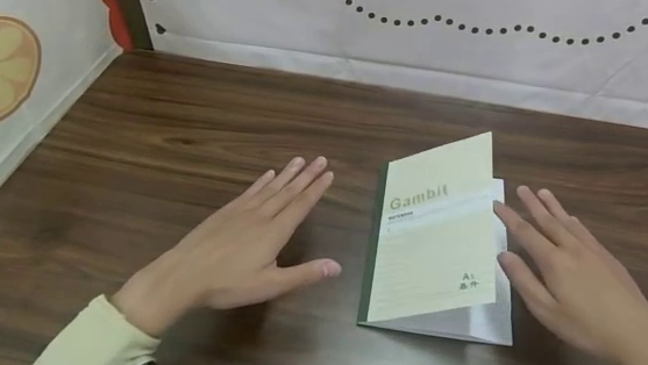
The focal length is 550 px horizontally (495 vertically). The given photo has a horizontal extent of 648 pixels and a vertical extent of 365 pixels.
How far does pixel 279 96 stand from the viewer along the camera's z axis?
2.476 ft

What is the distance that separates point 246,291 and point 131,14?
0.516m

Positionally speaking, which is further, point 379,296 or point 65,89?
point 65,89

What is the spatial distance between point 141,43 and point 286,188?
0.444 m

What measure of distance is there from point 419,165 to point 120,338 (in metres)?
0.344

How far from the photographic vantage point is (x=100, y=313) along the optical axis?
0.426 metres

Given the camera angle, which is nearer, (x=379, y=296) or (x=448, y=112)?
(x=379, y=296)

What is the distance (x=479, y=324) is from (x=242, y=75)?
1.579ft

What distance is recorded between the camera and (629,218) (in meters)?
0.618

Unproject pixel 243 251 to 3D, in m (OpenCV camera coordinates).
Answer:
(-0.064, 0.059, 0.463)

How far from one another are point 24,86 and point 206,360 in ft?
1.313

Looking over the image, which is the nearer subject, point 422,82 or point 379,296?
point 379,296

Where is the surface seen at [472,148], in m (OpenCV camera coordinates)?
(0.157, -0.039, 0.572)

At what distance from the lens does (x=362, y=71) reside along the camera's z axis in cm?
75.3

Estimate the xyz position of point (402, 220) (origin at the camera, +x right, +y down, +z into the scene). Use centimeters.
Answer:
(8.2, 4.3, 58.5)

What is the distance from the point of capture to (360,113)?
0.724 metres

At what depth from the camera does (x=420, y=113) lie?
0.731 m

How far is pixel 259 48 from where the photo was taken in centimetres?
76.3

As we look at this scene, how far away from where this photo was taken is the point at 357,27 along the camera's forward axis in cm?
69.6

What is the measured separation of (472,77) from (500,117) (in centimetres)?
7.0

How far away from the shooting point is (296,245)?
595mm
